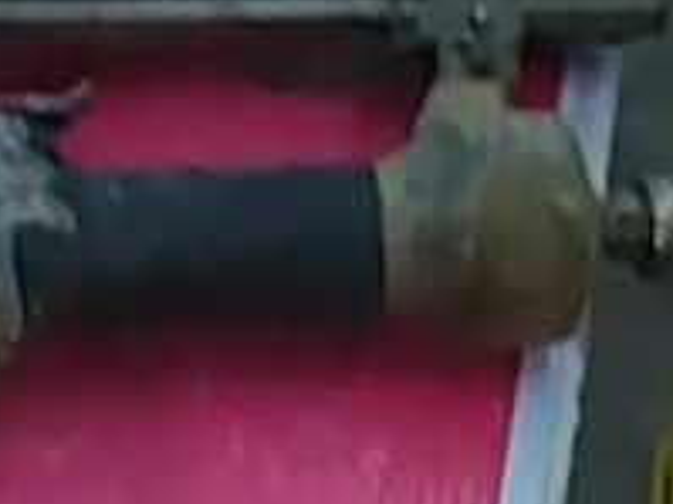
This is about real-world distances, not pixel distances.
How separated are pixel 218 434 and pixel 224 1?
0.12m

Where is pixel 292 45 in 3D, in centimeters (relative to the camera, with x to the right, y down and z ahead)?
(-1.1, -5.0, 54.1)

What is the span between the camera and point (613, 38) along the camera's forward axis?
56.6 cm

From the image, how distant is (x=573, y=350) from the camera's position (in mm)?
499

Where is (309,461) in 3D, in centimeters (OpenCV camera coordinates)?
(-0.6, 4.6, 47.8)

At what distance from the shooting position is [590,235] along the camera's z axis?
47.9 centimetres

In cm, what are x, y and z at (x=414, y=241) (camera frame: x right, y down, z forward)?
(1.6, -0.2, 47.1)

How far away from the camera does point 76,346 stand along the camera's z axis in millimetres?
462

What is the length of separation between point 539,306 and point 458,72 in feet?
0.23

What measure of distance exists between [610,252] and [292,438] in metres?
0.08

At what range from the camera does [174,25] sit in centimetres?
54.1

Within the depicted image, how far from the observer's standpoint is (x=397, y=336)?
479mm

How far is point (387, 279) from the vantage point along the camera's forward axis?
1.551 ft

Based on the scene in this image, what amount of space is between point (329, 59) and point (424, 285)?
0.270 ft

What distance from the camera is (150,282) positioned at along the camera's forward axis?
0.47 metres

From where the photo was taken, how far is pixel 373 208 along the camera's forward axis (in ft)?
1.54

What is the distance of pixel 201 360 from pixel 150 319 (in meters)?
0.01
